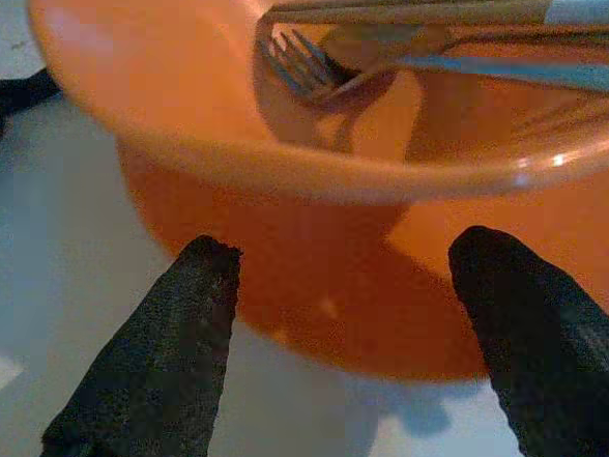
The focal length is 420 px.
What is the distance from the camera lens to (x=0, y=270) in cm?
15.0

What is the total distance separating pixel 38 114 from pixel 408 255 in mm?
179

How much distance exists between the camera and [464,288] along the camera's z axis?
9.5 centimetres

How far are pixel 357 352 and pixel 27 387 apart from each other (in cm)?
9.7

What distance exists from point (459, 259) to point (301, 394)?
0.054 m

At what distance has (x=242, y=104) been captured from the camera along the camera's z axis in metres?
0.149

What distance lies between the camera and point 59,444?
0.187ft

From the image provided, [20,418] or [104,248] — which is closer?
[20,418]

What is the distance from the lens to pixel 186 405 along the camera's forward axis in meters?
0.069

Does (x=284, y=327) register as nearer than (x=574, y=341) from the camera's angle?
No

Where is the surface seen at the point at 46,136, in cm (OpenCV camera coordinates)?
(-11.4, -4.1, 18.6)

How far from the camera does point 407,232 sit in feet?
0.406

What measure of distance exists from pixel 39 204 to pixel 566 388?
0.179m

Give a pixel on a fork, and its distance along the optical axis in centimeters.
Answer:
(300, 61), 15.7 centimeters

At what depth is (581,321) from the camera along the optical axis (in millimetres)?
64

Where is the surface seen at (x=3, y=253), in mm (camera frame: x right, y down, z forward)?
(-109, 9, 154)

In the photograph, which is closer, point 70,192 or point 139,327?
point 139,327

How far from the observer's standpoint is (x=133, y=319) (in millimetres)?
71
